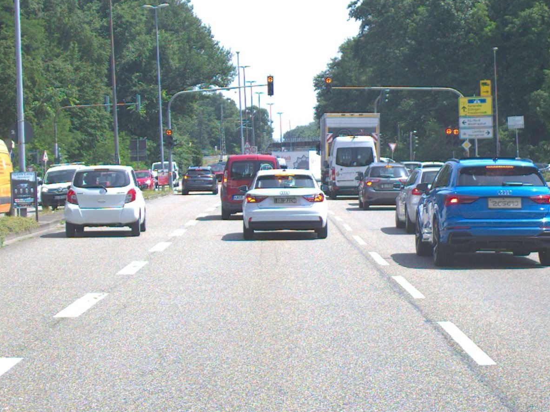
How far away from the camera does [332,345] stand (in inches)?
522

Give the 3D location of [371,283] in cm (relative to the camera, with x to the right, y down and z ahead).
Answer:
(119, 95, 1971)

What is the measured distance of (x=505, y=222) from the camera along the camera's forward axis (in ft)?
73.0

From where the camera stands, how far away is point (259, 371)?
38.3 ft

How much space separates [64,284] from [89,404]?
9865mm

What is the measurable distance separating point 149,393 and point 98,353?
245 cm

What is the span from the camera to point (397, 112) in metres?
74.6

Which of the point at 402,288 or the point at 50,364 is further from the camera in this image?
the point at 402,288

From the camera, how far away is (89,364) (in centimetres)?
1202

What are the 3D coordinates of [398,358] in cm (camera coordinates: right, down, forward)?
(96, 118, 1239)

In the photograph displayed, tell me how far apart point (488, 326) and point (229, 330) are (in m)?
2.39

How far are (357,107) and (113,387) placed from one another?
64.1 meters

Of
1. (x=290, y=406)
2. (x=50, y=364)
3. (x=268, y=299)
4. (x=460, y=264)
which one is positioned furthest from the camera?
(x=460, y=264)

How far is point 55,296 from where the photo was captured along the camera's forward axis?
18299 mm

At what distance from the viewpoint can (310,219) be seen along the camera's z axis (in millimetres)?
31663

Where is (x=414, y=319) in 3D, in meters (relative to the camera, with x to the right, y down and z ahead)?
(1.35, 1.09, 15.40)

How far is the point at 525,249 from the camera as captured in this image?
23.1 meters

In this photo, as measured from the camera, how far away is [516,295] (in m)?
17.9

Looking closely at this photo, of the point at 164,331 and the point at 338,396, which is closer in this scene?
the point at 338,396

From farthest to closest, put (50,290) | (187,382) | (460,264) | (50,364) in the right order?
(460,264) > (50,290) > (50,364) > (187,382)

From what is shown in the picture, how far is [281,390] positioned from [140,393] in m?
0.94

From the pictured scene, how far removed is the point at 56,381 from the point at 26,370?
73cm

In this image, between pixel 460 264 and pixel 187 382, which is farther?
pixel 460 264
